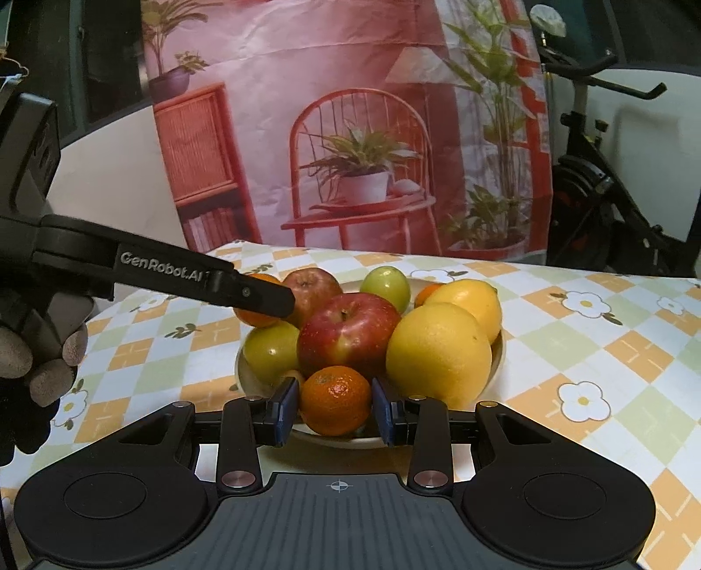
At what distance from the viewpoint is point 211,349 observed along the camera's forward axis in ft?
0.994

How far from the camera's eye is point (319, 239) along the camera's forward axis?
0.921m

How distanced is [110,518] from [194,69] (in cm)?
94.7

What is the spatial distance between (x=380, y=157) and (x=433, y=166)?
0.559ft

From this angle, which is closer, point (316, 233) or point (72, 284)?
point (72, 284)

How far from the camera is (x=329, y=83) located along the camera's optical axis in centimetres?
72.2

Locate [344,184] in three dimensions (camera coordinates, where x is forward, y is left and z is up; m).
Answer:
(0.860, -0.024, 0.335)

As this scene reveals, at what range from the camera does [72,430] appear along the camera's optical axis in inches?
8.28

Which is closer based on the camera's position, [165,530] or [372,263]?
[165,530]

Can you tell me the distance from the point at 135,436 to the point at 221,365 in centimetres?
21.5

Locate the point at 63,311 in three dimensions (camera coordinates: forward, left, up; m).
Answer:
(0.114, 0.127, -0.003)

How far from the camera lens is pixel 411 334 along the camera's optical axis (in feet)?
0.508

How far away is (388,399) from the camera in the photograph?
0.108 m

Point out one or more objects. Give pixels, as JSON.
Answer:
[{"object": "fruit plate", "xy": [497, 351]}]

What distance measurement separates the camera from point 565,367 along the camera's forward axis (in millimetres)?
194

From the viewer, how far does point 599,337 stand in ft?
0.686

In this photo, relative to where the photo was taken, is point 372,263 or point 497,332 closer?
point 497,332

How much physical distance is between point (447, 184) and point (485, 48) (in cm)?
50.8
